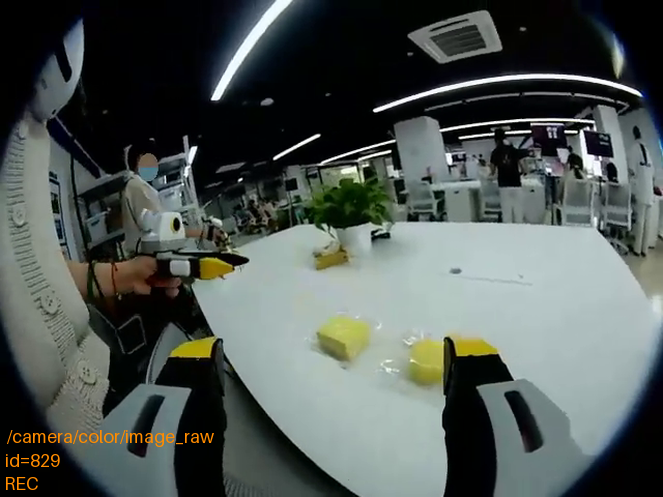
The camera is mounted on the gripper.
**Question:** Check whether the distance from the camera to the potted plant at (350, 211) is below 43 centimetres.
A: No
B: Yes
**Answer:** A

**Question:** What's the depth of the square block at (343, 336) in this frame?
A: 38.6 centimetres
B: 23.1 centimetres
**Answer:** A

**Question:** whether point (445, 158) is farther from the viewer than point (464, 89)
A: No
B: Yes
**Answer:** B

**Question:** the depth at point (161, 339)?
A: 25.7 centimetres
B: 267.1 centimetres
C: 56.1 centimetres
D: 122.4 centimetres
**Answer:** A

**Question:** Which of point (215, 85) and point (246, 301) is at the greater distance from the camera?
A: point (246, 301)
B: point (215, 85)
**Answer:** B

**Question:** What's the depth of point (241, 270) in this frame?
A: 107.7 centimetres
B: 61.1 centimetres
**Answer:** A

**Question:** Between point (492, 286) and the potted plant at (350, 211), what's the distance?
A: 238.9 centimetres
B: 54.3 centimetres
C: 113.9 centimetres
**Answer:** B

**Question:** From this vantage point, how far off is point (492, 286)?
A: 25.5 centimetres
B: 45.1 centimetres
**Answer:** B

